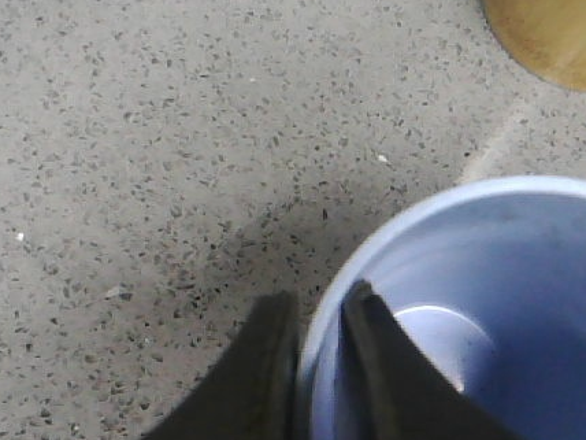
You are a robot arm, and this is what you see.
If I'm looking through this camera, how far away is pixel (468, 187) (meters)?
0.118 m.
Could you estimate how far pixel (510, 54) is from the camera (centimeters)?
24.2 cm.
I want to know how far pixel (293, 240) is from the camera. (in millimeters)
227 mm.
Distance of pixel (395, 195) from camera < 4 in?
No.
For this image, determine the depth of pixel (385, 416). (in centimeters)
8.1 cm.
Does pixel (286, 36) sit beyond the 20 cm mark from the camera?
Yes.
